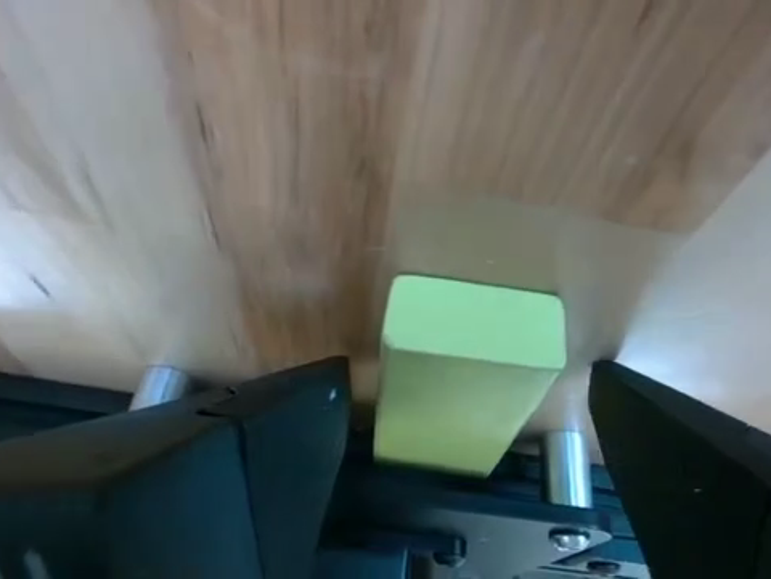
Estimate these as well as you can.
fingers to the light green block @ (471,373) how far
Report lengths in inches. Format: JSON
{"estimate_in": 0.8}
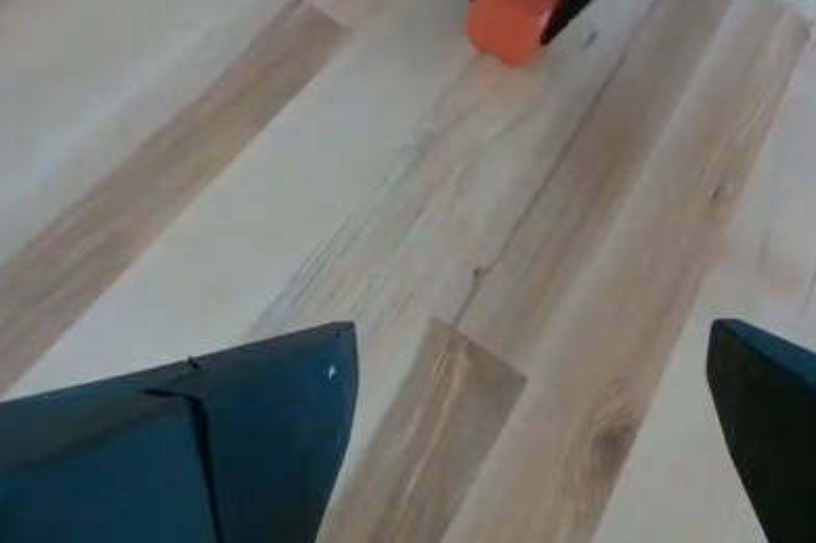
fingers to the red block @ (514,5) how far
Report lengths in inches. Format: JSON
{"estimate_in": 8.1}
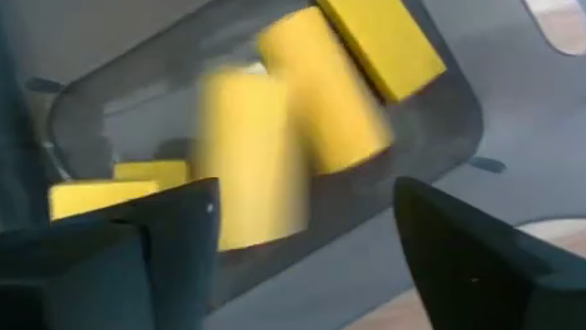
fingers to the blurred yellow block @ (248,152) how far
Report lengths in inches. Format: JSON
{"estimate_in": 1.7}
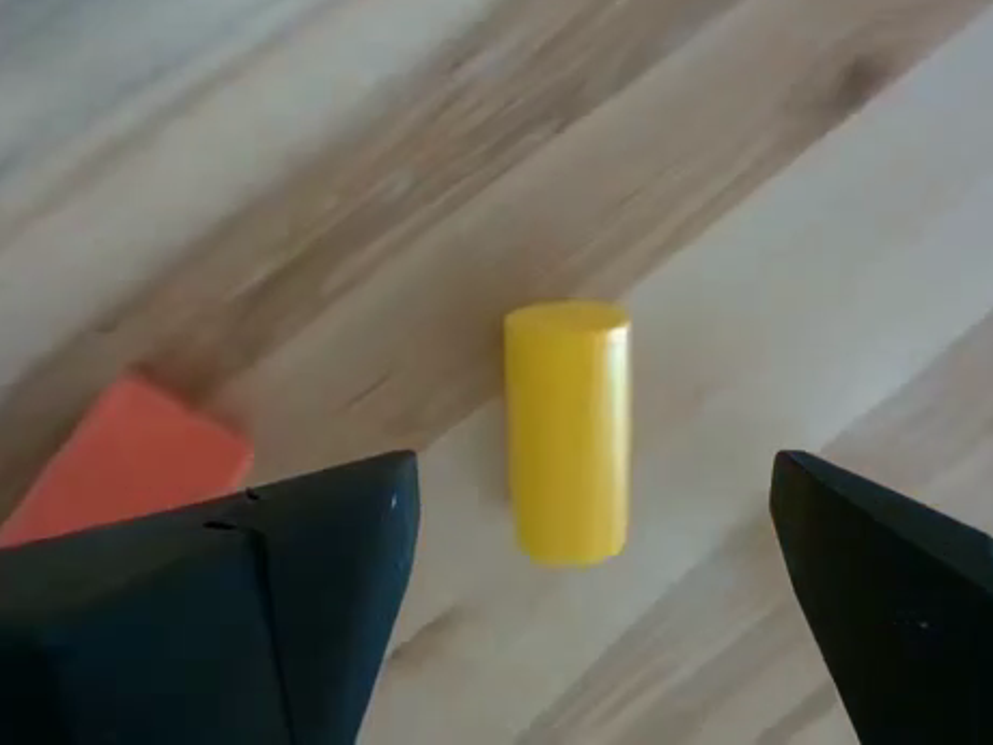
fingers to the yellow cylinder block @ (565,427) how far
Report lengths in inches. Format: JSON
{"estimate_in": 2.1}
